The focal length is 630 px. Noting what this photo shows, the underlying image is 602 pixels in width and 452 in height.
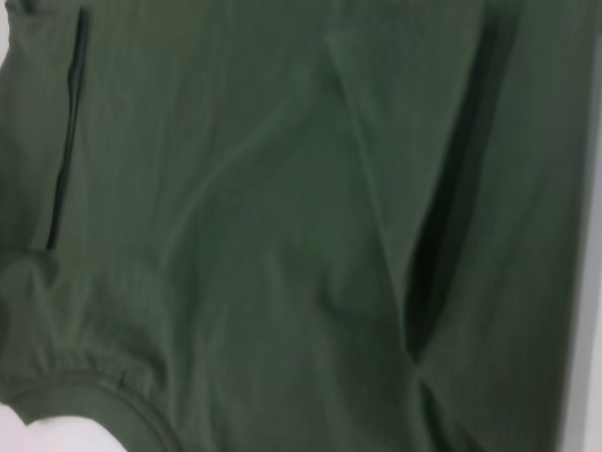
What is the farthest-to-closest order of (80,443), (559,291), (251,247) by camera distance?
(80,443)
(251,247)
(559,291)

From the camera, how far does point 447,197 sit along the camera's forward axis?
0.257 metres

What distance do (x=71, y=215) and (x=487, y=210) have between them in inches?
11.51

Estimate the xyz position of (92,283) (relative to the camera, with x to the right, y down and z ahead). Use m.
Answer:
(-0.131, 0.036, 0.398)

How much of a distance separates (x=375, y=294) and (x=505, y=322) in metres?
0.058

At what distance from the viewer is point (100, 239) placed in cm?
40.3

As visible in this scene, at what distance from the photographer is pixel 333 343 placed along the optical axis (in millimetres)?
278

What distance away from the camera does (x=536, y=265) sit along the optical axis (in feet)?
0.758

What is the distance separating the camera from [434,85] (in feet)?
0.892

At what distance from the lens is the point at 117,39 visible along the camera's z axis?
440 mm

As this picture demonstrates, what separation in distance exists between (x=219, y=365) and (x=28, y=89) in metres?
0.302

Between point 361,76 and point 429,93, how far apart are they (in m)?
0.040

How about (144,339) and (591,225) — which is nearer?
(591,225)

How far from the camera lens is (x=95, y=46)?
0.456 metres

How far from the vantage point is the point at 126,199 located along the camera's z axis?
1.299ft

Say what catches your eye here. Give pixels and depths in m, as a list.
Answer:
- collar [100, 395]: 0.377 m

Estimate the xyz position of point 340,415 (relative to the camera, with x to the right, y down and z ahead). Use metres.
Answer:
(0.017, 0.080, 0.269)

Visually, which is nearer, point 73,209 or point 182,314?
point 182,314
